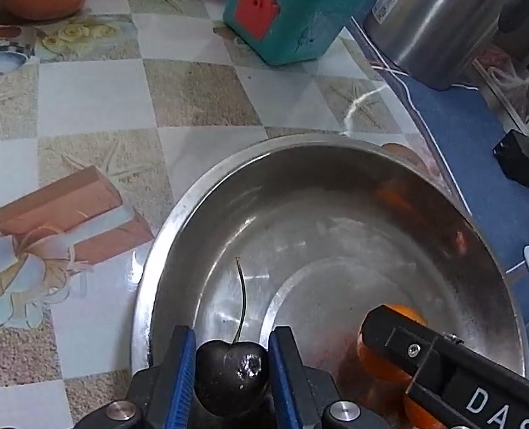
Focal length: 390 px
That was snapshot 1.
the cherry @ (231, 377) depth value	4.4 inches
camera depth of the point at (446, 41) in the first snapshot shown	13.6 inches
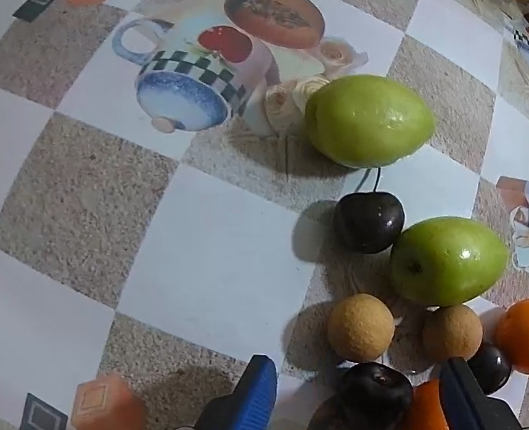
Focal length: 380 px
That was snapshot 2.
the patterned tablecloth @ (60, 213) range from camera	5.4 inches
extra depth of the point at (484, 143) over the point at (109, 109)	1.1 inches
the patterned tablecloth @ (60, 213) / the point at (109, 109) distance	1.9 inches
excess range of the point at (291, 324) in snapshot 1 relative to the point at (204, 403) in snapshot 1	2.8 inches
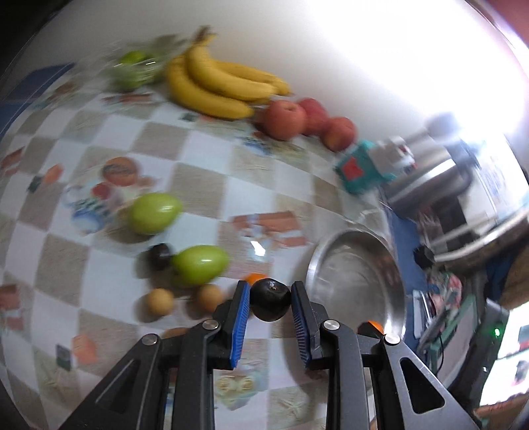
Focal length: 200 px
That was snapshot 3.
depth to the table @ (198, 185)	8.8 inches
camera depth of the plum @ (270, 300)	4.7 inches
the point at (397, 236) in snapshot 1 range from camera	9.4 inches
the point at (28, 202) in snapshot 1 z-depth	6.3 inches
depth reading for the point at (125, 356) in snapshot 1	5.8 inches
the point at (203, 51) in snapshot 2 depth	6.5 inches
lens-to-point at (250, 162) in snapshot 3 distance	10.7 inches
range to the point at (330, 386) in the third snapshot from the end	3.6 inches
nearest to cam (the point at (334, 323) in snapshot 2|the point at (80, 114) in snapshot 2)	the point at (334, 323) in snapshot 2
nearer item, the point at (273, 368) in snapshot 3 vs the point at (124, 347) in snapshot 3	the point at (124, 347) in snapshot 3
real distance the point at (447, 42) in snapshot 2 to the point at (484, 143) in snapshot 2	2.7 inches
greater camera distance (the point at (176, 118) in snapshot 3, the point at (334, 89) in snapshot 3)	the point at (334, 89) in snapshot 3
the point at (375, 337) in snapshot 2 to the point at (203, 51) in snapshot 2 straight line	5.7 inches
